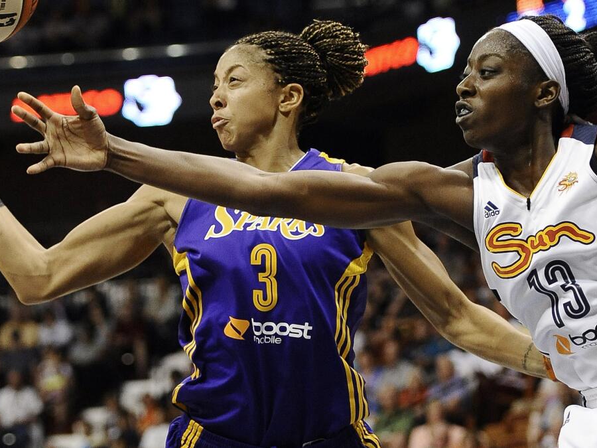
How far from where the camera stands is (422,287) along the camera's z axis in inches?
141

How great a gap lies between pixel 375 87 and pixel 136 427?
6402mm

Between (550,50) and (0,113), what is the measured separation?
13.7m

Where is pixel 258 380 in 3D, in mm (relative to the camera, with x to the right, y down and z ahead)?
(-131, 512, 3277)

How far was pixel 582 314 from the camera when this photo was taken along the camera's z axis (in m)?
2.70

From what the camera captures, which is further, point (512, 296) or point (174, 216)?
point (174, 216)

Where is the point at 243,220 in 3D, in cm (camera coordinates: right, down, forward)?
(-19, -1, 343)

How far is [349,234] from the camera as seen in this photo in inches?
135

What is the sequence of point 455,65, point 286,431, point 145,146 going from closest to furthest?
point 145,146 < point 286,431 < point 455,65

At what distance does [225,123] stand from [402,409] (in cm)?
538

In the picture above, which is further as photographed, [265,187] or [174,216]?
[174,216]

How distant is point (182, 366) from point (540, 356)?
348 inches

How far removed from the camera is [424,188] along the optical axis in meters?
2.94

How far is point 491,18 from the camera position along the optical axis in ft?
39.2

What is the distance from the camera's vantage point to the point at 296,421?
128 inches

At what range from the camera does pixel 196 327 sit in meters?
3.37

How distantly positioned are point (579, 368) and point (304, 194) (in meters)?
0.90

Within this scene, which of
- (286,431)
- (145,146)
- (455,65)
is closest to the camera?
(145,146)

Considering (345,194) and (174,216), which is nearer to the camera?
(345,194)

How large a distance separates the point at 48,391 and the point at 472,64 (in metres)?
10.1

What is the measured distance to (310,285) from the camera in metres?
3.31

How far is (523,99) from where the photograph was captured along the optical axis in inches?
113

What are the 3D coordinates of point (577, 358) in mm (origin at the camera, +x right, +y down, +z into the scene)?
(763, 366, 2760)
